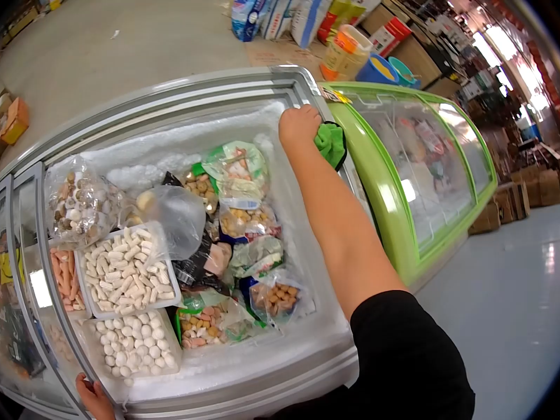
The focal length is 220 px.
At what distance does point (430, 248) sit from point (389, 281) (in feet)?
1.283

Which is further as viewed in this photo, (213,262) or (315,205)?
(213,262)

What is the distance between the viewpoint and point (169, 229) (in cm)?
46.3

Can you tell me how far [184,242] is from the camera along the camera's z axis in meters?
0.471

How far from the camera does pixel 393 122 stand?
2.425 ft

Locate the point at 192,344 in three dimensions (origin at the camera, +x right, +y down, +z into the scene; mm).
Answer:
(-262, 413, 525)

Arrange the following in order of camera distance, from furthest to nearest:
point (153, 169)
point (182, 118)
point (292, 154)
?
1. point (153, 169)
2. point (182, 118)
3. point (292, 154)

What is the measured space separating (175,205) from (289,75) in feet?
1.481

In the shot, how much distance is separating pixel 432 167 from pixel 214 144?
38.32 inches

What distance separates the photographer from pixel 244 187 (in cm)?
66.4

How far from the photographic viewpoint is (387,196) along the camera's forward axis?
439 mm

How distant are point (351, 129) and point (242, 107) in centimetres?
27.1

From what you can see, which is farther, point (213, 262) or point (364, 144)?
point (213, 262)

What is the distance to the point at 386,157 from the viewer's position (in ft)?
1.465

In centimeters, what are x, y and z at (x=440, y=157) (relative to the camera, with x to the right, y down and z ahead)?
(82.8, -27.4, 85.0)

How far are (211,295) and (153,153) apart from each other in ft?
1.434

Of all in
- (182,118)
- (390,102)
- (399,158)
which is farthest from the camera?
(399,158)

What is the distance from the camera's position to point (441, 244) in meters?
0.478

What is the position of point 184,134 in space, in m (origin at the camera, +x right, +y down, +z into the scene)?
(-0.233, -0.187, 0.469)

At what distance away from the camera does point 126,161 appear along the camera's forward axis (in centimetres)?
43.4

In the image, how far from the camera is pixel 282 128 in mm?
412

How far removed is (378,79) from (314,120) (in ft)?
5.481

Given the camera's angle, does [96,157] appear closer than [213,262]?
Yes
